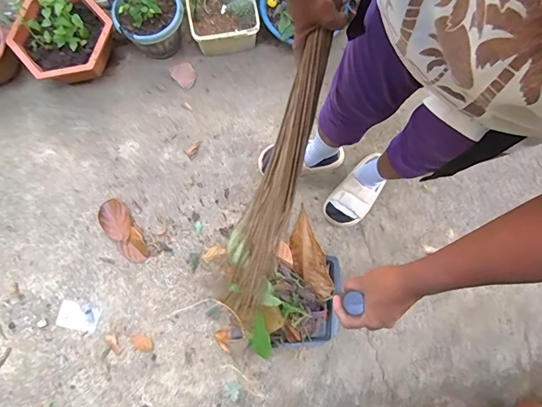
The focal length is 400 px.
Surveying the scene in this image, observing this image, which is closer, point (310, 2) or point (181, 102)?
point (310, 2)

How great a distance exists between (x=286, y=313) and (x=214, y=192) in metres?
0.39

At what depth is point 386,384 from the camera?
3.412ft

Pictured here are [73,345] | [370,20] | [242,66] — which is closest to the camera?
[370,20]

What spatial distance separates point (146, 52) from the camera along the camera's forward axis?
115.7 centimetres

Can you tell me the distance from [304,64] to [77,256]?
2.771 feet

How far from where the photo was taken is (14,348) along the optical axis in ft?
3.42

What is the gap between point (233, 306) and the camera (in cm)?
101.4

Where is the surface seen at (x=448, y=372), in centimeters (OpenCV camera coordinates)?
(45.2, 42.7, 103.5)

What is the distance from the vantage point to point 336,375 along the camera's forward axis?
3.422 feet

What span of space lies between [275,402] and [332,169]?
624 millimetres

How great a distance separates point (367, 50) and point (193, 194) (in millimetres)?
677

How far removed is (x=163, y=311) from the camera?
41.64 inches

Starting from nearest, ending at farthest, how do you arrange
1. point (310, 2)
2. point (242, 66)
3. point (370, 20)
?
point (310, 2) → point (370, 20) → point (242, 66)

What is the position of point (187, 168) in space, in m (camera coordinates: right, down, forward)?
(-0.237, -0.100, 1.117)

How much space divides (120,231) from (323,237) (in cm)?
55.0

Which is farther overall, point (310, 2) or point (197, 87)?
point (197, 87)

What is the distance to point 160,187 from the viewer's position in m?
1.11

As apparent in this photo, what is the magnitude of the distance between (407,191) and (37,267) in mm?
1037

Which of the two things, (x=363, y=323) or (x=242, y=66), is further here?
(x=242, y=66)

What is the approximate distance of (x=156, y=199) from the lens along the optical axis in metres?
1.10

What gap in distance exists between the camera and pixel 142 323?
1052 mm

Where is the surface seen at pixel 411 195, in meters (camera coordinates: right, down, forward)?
(0.393, -0.024, 1.112)
